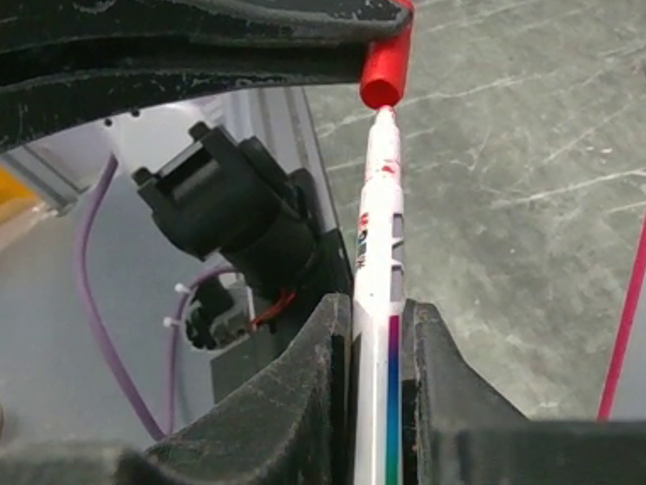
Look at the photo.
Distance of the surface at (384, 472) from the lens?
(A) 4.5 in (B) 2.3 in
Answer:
(A)
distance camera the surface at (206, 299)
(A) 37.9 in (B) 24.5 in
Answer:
(B)
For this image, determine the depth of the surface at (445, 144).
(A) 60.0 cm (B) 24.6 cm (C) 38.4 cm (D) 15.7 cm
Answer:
(A)
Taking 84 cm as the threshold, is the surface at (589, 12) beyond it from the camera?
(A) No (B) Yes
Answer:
(A)
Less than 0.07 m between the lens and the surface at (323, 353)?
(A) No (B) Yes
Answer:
(A)
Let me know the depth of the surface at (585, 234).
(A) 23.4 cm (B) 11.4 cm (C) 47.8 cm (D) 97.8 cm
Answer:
(C)
